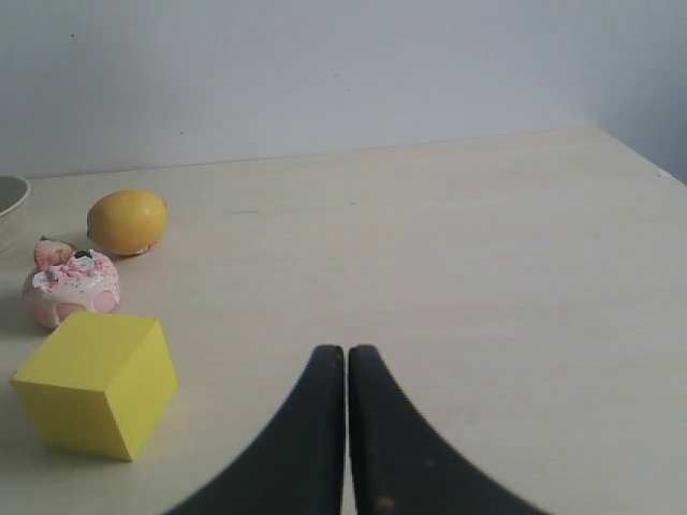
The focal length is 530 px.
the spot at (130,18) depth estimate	57.6 centimetres.
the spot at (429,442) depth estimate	7.6 centimetres.
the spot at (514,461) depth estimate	29.9 centimetres.
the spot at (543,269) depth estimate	44.9 centimetres.
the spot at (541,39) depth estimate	63.7 centimetres.
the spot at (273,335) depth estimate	39.8 centimetres.
